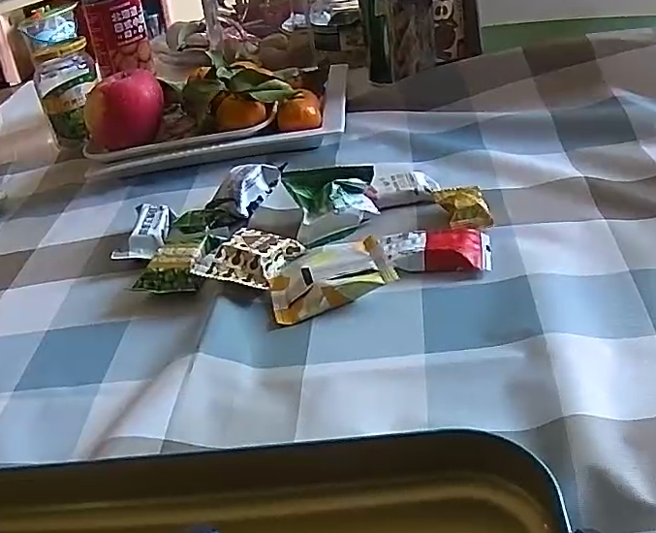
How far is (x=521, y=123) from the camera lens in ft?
1.997

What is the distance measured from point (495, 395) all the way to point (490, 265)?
11.7 centimetres

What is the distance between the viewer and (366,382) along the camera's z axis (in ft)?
1.190

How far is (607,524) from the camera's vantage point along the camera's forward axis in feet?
0.862

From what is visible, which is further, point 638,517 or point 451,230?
point 451,230

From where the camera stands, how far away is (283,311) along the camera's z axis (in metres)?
0.425

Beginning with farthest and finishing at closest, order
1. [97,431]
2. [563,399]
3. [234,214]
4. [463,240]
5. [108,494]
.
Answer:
[234,214] → [463,240] → [97,431] → [563,399] → [108,494]

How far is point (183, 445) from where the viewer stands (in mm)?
333

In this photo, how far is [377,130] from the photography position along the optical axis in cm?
65.2

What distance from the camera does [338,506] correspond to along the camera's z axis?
275mm

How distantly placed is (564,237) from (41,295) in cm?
36.9

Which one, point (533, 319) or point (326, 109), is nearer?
point (533, 319)

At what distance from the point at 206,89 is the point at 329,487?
445mm

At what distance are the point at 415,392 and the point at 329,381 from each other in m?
0.046

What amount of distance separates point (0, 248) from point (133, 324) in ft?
0.744

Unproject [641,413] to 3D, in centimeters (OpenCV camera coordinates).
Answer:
(14.4, 6.6, 30.7)

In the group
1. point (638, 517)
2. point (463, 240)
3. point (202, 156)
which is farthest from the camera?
point (202, 156)

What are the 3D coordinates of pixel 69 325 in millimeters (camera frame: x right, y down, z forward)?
(-173, 35, 461)

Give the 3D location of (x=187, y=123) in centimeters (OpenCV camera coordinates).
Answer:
(-13.6, -13.9, 68.3)

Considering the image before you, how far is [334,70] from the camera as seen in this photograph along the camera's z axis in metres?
0.797

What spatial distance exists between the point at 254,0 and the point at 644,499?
32.15 inches

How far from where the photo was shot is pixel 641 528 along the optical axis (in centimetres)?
25.9

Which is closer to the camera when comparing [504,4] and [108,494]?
[108,494]
